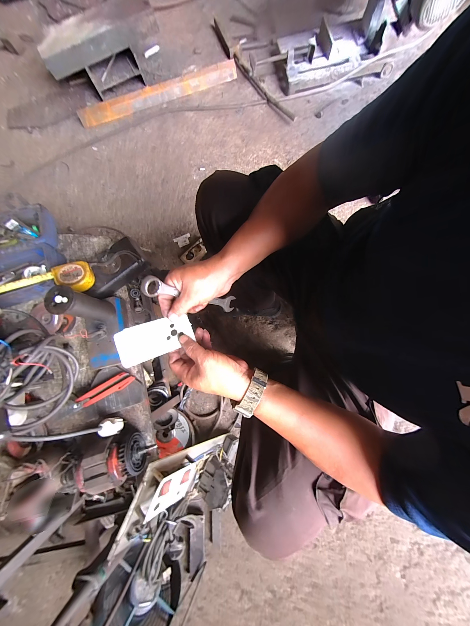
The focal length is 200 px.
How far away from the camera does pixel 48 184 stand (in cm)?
96.1

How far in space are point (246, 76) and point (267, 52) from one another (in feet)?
0.90

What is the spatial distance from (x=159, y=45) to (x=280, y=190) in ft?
4.67

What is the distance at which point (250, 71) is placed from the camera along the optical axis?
36.40 inches

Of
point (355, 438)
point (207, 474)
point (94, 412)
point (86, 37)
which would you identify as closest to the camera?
point (355, 438)

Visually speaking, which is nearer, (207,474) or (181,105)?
(207,474)

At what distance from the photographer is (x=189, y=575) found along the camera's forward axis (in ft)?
2.12

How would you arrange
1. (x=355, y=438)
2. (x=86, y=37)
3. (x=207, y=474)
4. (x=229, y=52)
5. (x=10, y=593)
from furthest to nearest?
1. (x=229, y=52)
2. (x=86, y=37)
3. (x=10, y=593)
4. (x=207, y=474)
5. (x=355, y=438)

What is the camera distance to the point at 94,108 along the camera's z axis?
991mm

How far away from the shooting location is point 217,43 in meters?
1.07

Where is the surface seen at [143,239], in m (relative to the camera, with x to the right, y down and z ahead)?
(-0.411, -0.328, 0.903)

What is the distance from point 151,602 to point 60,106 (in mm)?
1996

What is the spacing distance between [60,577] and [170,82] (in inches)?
80.42

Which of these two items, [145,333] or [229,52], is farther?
[229,52]

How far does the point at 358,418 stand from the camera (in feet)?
0.99

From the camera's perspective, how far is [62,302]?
36.5cm

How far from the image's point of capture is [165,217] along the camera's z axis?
3.036 ft

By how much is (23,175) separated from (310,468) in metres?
1.57

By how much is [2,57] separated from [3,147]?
0.58m

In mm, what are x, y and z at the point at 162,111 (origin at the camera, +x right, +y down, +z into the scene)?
(-368, -1025, 1025)

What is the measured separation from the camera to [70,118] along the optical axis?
40.41 inches

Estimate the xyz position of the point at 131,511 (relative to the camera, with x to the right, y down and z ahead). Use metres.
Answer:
(-0.211, 0.406, 0.413)

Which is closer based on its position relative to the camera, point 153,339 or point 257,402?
point 257,402
